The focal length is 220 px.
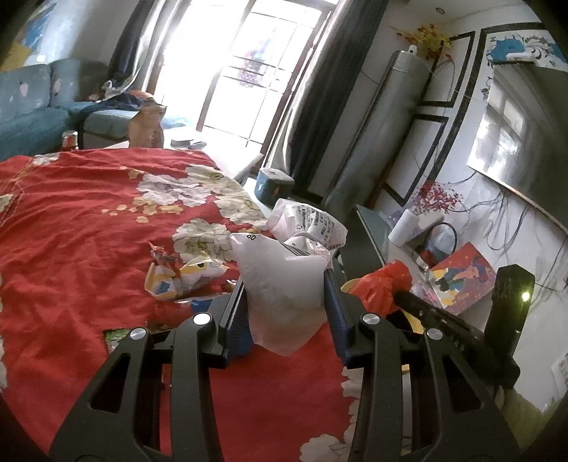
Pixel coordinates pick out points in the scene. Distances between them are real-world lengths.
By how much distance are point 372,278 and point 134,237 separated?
1.048 feet

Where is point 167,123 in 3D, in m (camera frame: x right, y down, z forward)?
(-0.927, -0.817, 1.421)

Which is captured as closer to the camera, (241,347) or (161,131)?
(241,347)

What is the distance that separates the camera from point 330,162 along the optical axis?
2.04 m

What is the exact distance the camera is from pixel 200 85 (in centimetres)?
191.2

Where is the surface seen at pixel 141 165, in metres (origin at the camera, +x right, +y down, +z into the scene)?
(-0.359, -0.152, 0.451)

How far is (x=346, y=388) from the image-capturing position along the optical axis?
0.20 m

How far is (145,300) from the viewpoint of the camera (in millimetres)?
209

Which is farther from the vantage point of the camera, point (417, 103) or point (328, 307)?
point (417, 103)

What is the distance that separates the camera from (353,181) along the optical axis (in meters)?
1.78

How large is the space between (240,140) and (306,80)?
1.01m

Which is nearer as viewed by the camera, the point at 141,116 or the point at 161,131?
the point at 141,116

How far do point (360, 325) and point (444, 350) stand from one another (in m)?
0.03

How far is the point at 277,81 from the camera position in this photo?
1.92 metres

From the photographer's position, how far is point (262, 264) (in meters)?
0.10

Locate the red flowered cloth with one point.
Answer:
(71, 231)

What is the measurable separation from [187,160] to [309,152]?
1.53m

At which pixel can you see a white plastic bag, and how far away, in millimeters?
(284, 288), 99 millimeters

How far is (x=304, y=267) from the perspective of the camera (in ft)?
0.34
